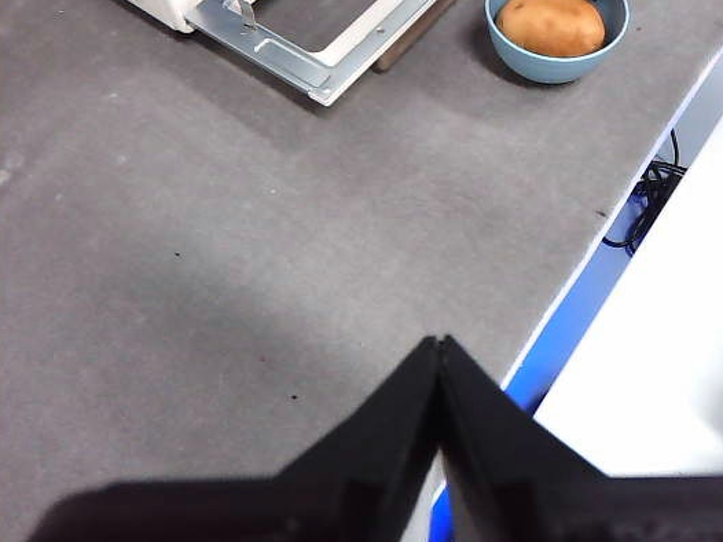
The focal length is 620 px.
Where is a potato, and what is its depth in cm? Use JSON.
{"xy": [551, 22], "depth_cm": 51.4}
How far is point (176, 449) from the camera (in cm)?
41.2
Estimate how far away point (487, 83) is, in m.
0.558
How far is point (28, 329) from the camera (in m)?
0.448
